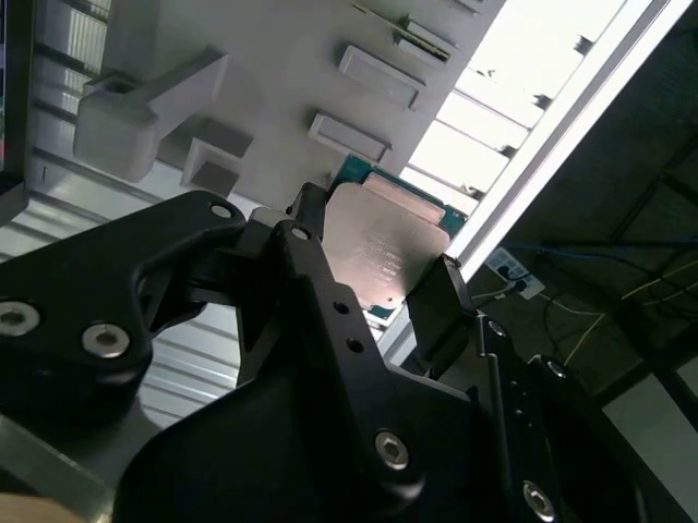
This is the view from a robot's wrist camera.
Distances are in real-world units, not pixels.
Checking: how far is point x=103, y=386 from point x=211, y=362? Straight line: 0.425 metres.
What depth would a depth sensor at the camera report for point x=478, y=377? It's about 0.098 metres away.
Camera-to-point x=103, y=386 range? Depth: 0.056 metres.
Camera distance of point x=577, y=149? Point x=577, y=149 sits about 1.136 metres away.
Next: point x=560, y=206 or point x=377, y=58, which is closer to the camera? Closer: point x=377, y=58
